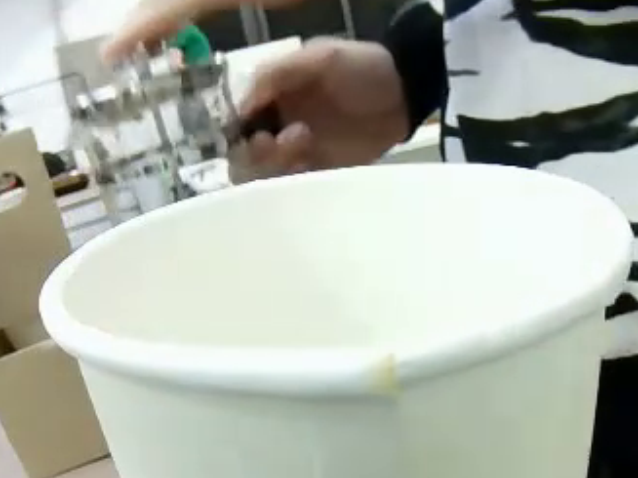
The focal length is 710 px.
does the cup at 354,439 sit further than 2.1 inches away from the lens yes
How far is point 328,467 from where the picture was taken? 2.9 inches
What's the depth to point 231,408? 2.9 inches
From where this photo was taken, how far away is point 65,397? 17.2 inches
